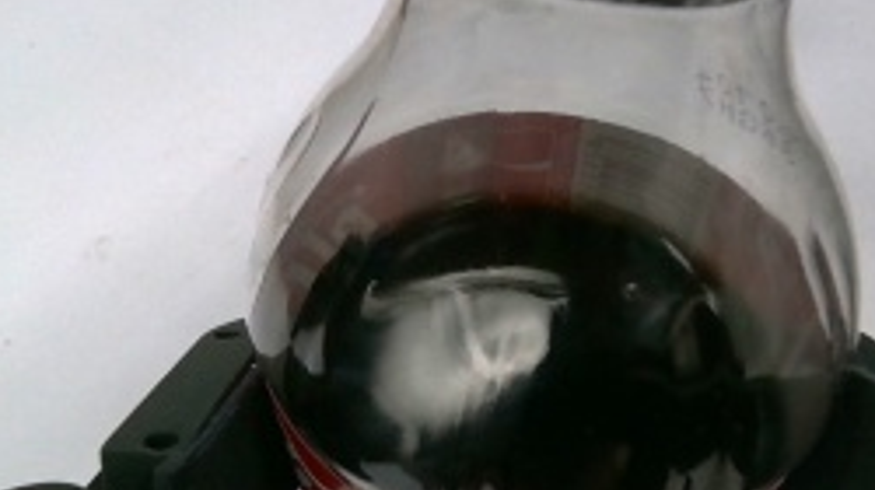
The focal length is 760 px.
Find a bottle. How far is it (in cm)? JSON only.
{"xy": [551, 313], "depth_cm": 6.8}
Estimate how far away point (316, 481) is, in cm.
8.2
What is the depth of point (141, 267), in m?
0.242
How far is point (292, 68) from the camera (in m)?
0.302
